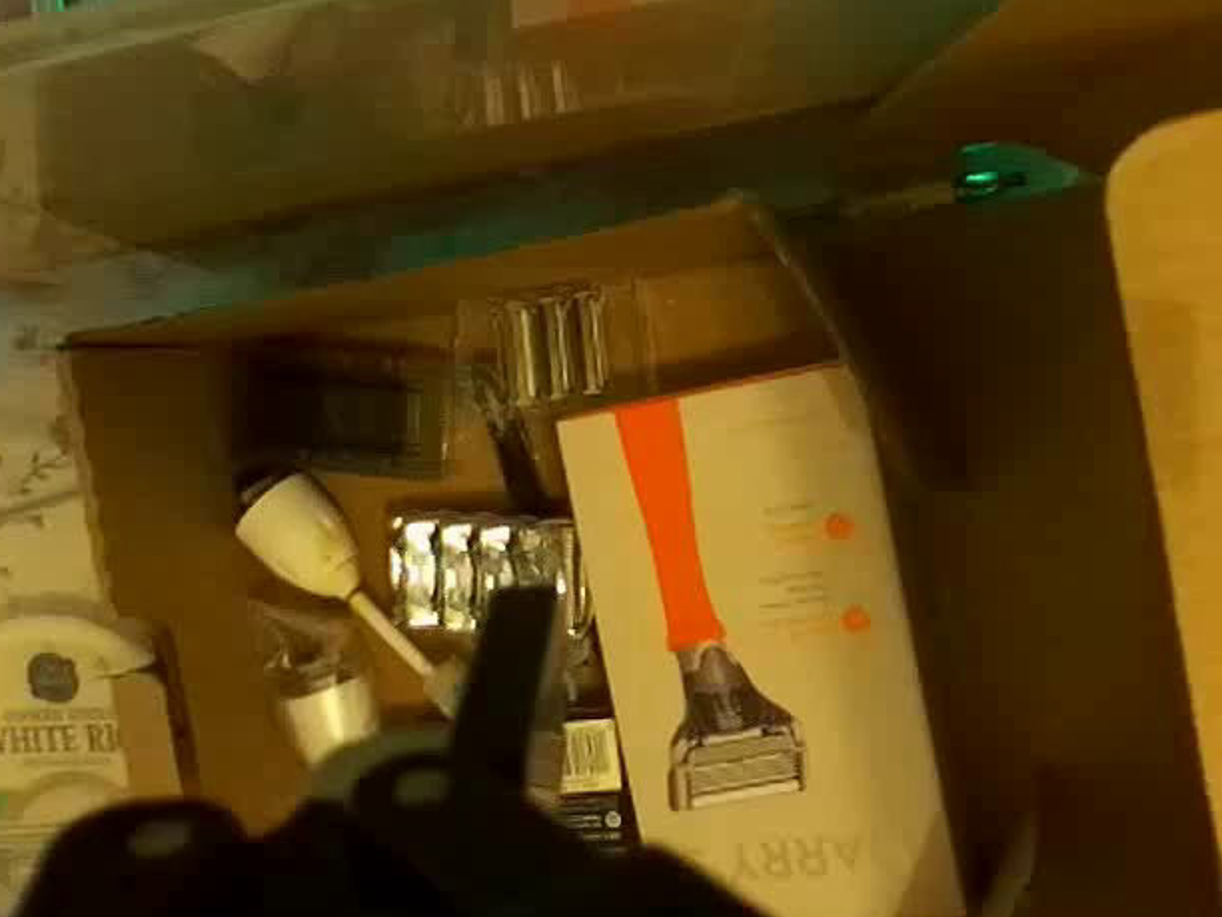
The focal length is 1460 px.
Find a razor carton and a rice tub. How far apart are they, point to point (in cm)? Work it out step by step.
Razor carton: at (757, 642), depth ≈ 49.1 cm
Rice tub: at (18, 766), depth ≈ 60.4 cm
Gap in the image plane ≈ 30.6 cm
Depth gap = 60.4 - 49.1 = 11.3 cm
Total distance = sqrt(gap in the image plane^2 + depth gap^2) = sqrt(30.6^2 + 11.3^2) = 32.6 cm
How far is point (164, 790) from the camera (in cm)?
50.4
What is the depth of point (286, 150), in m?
0.390
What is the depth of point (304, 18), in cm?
27.9
